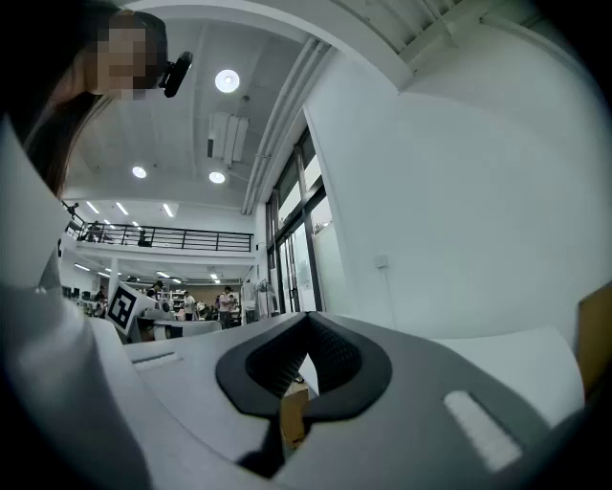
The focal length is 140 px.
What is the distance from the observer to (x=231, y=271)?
18.522 ft

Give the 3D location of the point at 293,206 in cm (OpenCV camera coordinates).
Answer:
(-30.8, -91.1, 358.2)

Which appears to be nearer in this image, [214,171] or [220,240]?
[214,171]

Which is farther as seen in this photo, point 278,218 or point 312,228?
point 278,218

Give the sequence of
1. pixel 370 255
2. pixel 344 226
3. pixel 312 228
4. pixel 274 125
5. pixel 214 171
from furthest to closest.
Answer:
pixel 214 171, pixel 274 125, pixel 312 228, pixel 344 226, pixel 370 255

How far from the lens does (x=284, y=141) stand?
340.0 centimetres

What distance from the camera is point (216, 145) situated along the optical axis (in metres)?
3.786

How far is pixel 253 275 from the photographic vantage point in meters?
5.132

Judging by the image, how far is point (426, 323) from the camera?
620mm

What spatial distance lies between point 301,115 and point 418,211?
358.7 centimetres

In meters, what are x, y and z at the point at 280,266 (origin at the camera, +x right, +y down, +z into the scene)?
(-0.667, 0.666, 3.835)

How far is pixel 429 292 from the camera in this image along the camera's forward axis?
64.0cm

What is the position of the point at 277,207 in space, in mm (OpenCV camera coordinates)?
(-899, -1144, 4593)

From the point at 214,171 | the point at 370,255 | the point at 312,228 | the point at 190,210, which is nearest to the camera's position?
the point at 370,255

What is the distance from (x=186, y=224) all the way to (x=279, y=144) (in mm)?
4764

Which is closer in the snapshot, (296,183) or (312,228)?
(312,228)

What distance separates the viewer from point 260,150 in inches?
152.10

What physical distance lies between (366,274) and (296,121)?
3779 mm

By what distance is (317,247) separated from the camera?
2.386 meters

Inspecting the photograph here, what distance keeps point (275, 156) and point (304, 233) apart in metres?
2.748

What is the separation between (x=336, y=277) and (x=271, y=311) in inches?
91.47

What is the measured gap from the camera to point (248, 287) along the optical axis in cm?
443.8

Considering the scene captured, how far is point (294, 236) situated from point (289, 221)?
1.195 ft
